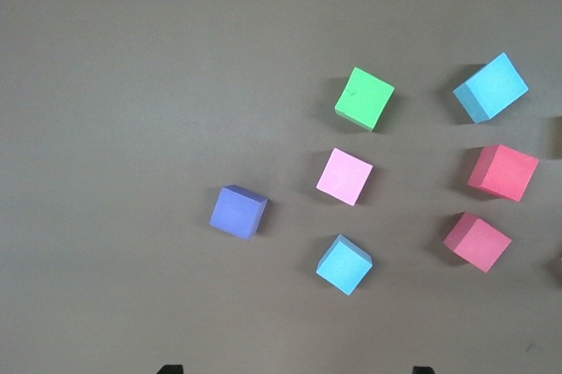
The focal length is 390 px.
From the camera's view, which side of the red block @ [503, 171] faces away from the pink cube @ [346, 173], left or right, so a sideways reach there won't hit the pink cube @ [346, 173]?
1. right 2. left
1. right

Stitching this image onto the right end of a panorama, would the red block @ [503, 171] sit nearer the stitch line than the far edge?
1. no 2. yes
1. no

Scanning upward from the bottom edge of the image, which of the pink cube @ [346, 173] or the green cube @ [364, 98] do you hit first?
1. the green cube 2. the pink cube
2. the pink cube

